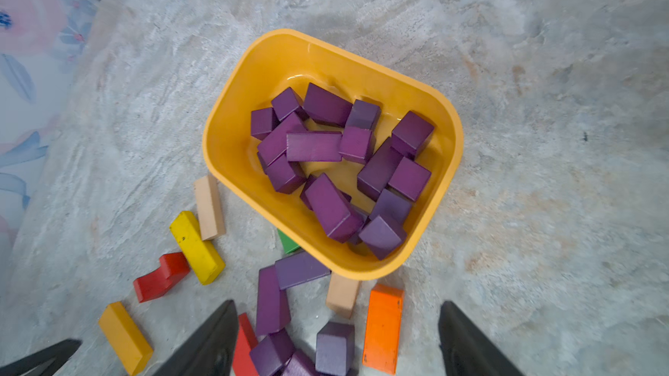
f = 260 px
how far do the fingers have to go forward to get to the red block located at (152, 285)
(A) 7 centimetres
(B) 3 centimetres
(C) 15 centimetres
(D) 1 centimetre
C
Is the fingertip distance to the shallow yellow storage bin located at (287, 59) shorter than 40 centimetres?
(A) Yes
(B) No
A
how far to the purple cube located at (328, 108) from the fingertips
(A) 33 centimetres
(B) 13 centimetres
(C) 21 centimetres
C
